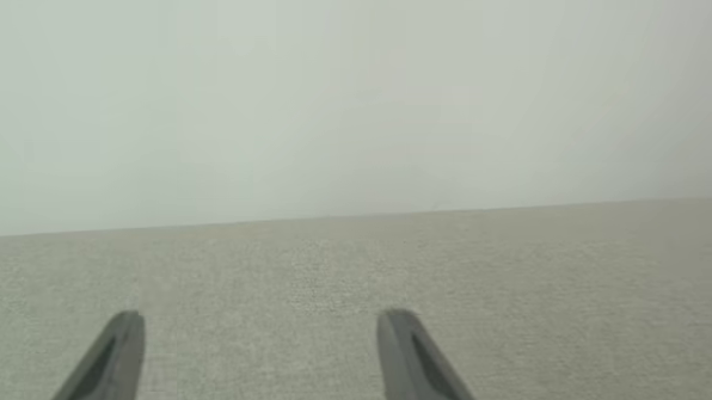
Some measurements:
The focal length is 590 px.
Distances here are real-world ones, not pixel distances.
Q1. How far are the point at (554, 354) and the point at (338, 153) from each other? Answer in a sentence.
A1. The real-world distance between the point at (554, 354) and the point at (338, 153) is approximately 0.368 m.

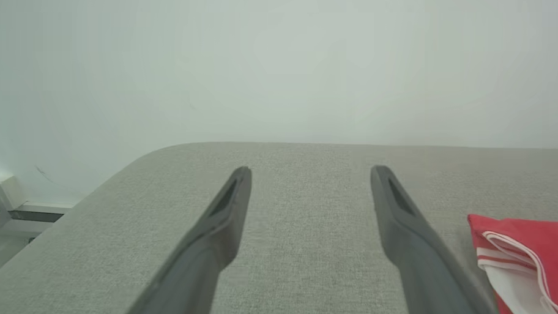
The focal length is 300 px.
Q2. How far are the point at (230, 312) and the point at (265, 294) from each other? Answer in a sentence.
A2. The real-world distance between the point at (230, 312) and the point at (265, 294) is approximately 0.029 m.

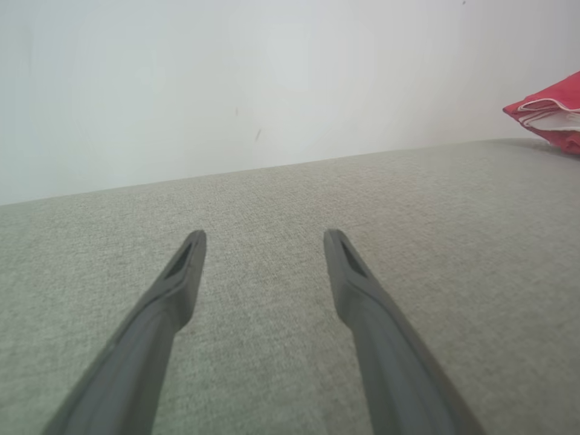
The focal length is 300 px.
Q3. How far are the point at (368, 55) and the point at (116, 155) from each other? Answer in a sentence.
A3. The real-world distance between the point at (368, 55) and the point at (116, 155) is approximately 0.434 m.

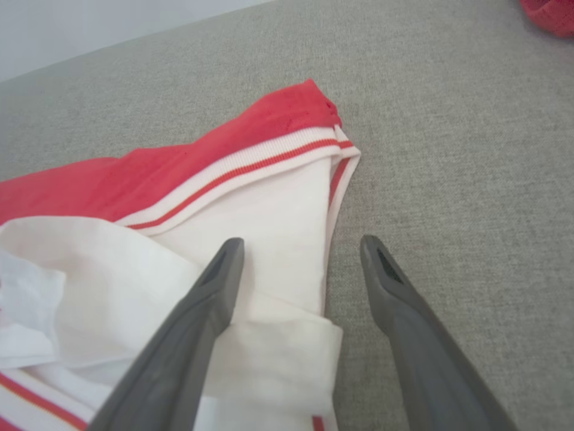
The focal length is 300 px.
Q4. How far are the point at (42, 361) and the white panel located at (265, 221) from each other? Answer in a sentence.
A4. The real-world distance between the point at (42, 361) and the white panel located at (265, 221) is approximately 0.105 m.

